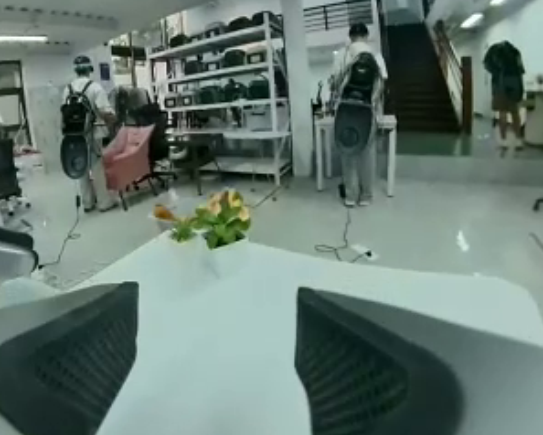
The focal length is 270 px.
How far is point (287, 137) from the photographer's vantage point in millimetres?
3514

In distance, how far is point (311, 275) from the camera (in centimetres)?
49.4

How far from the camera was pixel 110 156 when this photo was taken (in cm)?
265.2

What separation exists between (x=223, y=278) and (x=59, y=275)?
6.050ft

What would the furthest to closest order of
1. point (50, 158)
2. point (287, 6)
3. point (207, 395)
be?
point (50, 158)
point (287, 6)
point (207, 395)

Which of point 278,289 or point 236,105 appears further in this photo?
point 236,105

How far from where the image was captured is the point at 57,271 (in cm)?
166.8

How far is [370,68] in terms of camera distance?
78.31 inches

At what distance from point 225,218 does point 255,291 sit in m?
0.128

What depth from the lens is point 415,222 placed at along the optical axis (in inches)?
89.02

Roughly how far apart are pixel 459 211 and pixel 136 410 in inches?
109.36

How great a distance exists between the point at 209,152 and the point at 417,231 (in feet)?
8.311

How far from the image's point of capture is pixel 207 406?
27.6 centimetres

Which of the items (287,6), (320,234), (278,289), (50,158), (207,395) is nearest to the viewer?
(207,395)

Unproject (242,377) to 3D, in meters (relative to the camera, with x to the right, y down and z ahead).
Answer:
(-0.028, 0.188, 0.315)

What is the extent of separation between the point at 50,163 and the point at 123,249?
424.8 centimetres

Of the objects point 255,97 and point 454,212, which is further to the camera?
point 255,97

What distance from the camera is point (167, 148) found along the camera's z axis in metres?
3.268

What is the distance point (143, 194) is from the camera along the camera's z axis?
314.3cm

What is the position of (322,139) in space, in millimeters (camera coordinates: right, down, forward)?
(576, -829, 2988)

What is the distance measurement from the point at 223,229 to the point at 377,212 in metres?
2.269

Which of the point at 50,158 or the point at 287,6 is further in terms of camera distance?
the point at 50,158

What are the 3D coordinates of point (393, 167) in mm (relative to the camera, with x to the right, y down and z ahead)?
(1229, -463, 2723)
